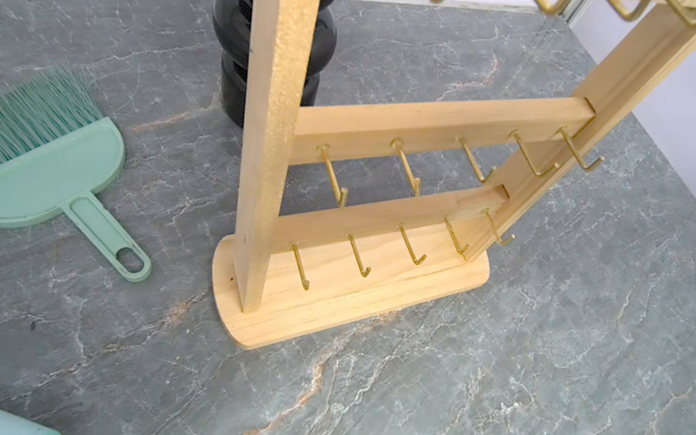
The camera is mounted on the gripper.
Operator: Which is the far one, the jewelry display stand seen at (278, 129) or the green hand brush seen at (35, 160)?
Options: the jewelry display stand | the green hand brush
Robot: the green hand brush
Operator: Can you tell if the point at (643, 315) is more than 240 mm away from the camera?
Options: Yes | No
Robot: Yes
Operator: Depth comparison between the point at (538, 127) and the point at (56, 33): which is farther?
Options: the point at (538, 127) | the point at (56, 33)
Robot: the point at (56, 33)
Operator: depth of the point at (212, 132)
Options: 802 mm | 1619 mm | 397 mm
Robot: 397 mm
